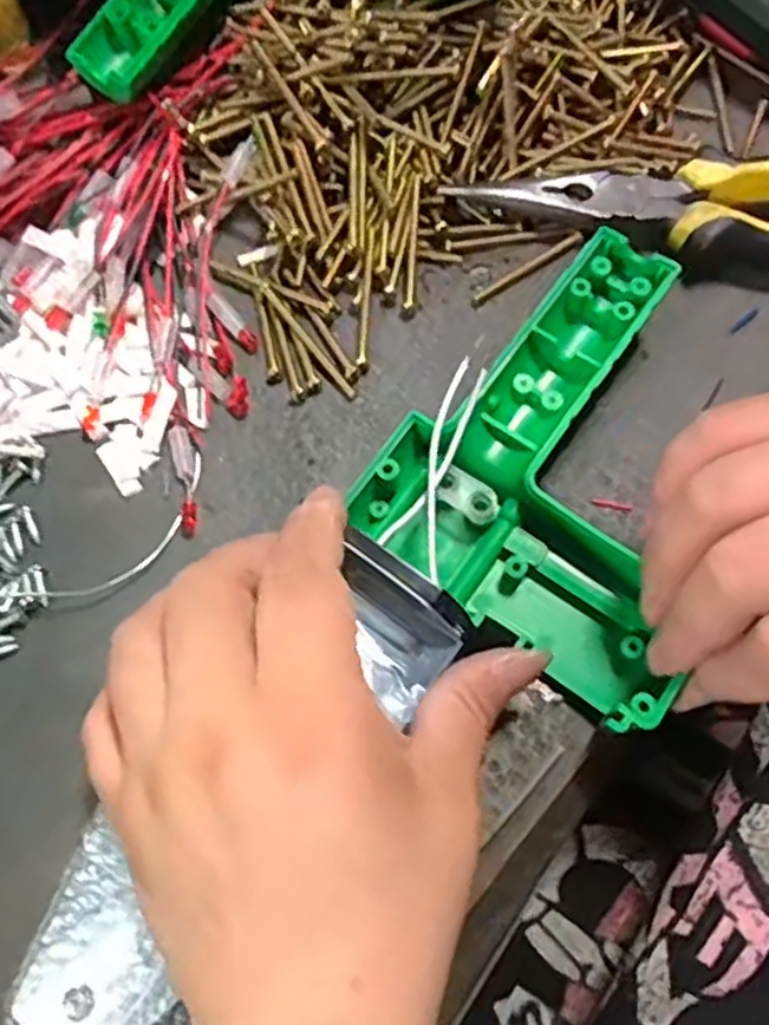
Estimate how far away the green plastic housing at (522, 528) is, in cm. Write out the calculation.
Edges: (605, 227), (605, 728)
Real size ~ 17.1 cm
Apparent size = 728 - 227 = 501 px
Focal length ~ 800 px
Distance from the camera = focal length * real size / apparent size = 800 * 17.1 / 501 = 27.3 cm
